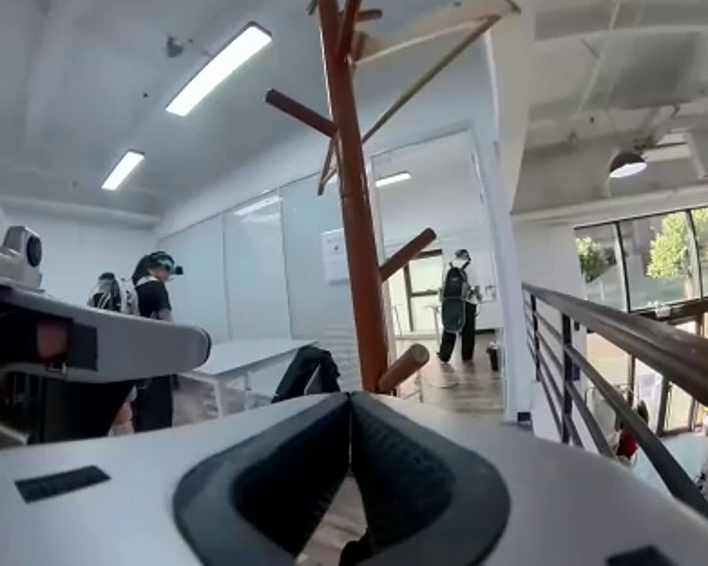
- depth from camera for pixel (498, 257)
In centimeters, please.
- 185.9 cm
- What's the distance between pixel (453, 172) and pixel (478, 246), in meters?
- 1.335 m
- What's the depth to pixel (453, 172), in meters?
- 4.279 m
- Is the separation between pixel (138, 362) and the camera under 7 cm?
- no
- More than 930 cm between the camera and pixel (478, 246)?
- no
